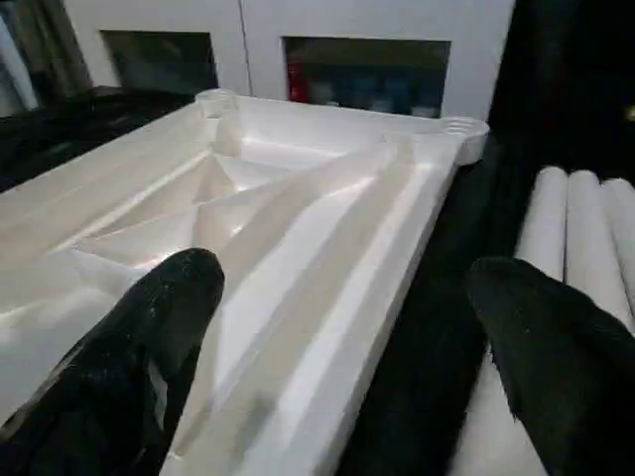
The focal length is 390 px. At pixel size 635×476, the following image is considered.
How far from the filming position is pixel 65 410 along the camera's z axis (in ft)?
0.184

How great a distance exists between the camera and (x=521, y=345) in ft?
0.255

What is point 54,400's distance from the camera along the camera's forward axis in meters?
0.057

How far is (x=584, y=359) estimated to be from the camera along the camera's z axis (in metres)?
0.065

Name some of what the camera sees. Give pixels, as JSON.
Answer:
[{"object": "legs", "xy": [556, 228]}]

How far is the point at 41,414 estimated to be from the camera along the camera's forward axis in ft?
0.180
